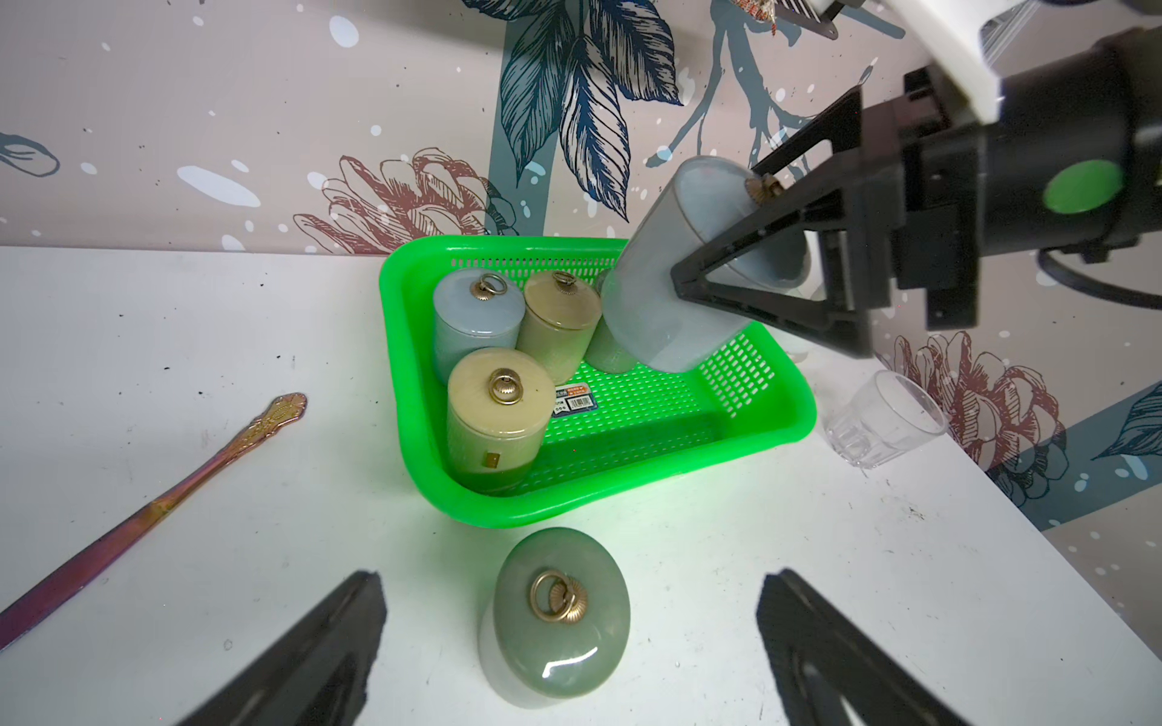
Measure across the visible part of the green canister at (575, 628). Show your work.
Physical span ~ 7.6 cm
Opposite edges: (492, 598), (624, 646)
Span in pixels = sqrt((624 - 492)**2 + (646 - 598)**2) = 140 px
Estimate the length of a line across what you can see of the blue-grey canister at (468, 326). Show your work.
Physical span ~ 7.0 cm
Opposite edges: (434, 326), (519, 326)
Span in pixels = 519 - 434 = 85 px
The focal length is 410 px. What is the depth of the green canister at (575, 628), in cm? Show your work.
Distance from the camera = focal length * physical span / span in pixels = 410 * 7.6 / 140 = 22.3 cm
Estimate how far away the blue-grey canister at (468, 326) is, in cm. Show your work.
Distance from the camera = focal length * physical span / span in pixels = 410 * 7.0 / 85 = 33.8 cm
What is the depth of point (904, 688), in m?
0.06
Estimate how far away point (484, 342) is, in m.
0.34
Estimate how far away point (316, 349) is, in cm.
38.8
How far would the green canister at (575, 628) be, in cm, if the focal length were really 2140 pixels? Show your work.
Distance from the camera = focal length * physical span / span in pixels = 2140 * 7.6 / 140 = 116.2 cm
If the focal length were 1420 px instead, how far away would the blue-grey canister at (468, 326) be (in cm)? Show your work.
Distance from the camera = focal length * physical span / span in pixels = 1420 * 7.0 / 85 = 116.9 cm
